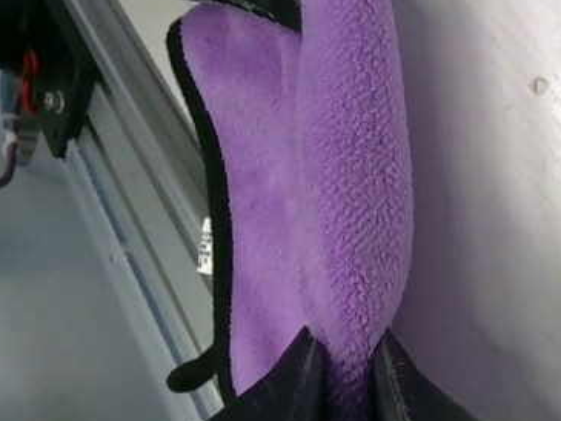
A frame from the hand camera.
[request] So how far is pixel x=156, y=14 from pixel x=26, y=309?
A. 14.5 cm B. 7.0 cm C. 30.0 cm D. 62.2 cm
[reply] C.
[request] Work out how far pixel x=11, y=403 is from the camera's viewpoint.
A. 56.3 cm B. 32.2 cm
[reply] A.
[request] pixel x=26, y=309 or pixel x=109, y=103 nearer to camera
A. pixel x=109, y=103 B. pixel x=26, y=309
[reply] A.
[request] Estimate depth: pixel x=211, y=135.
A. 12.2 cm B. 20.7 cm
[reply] B.
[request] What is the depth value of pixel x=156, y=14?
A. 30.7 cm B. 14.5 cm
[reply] A.
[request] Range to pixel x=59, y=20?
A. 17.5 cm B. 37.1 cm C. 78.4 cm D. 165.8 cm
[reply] B.
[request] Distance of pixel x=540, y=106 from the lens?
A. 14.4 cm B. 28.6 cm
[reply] A.
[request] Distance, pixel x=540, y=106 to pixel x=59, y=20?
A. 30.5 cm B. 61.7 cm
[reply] A.
